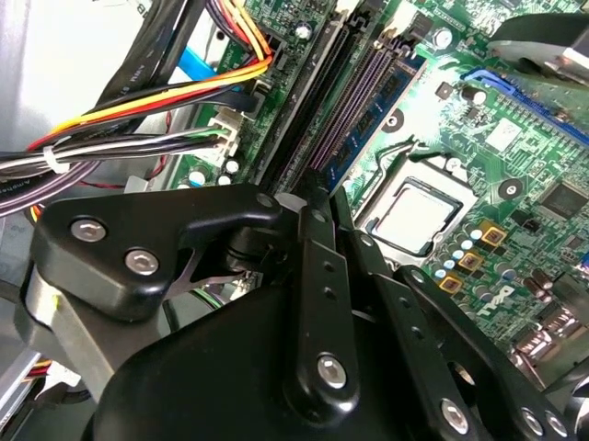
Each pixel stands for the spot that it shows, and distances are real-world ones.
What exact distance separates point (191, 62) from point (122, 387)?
4.18 inches

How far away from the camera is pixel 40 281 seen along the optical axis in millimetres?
74

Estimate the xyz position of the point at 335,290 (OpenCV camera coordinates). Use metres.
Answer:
(0.010, 0.018, 0.087)

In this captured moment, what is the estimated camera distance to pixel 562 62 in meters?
0.101

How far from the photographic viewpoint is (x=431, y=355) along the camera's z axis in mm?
81

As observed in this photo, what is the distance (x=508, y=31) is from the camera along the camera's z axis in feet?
0.394

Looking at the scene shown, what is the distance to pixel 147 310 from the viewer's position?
0.239ft

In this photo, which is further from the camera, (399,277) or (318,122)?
(318,122)

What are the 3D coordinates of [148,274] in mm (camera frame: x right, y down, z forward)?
(-29, 11, 72)

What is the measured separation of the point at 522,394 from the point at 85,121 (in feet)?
0.483

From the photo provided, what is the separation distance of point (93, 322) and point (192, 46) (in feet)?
0.449

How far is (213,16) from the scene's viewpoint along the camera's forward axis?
11.3cm

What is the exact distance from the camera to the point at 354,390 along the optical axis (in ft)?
0.210

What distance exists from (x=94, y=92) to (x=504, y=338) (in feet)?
0.932

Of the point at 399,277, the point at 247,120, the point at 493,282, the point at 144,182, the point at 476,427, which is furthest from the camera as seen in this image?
the point at 493,282

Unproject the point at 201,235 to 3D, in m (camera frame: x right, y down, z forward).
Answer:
(-0.024, 0.005, 0.096)

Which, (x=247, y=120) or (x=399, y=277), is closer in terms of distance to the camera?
(x=399, y=277)

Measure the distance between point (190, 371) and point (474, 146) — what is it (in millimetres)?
167

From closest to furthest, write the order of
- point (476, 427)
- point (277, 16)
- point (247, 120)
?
point (476, 427)
point (277, 16)
point (247, 120)

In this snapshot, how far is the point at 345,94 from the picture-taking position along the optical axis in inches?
6.25

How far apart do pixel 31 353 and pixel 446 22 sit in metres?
0.205

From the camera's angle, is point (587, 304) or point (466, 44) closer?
point (466, 44)

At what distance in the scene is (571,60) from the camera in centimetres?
9.6
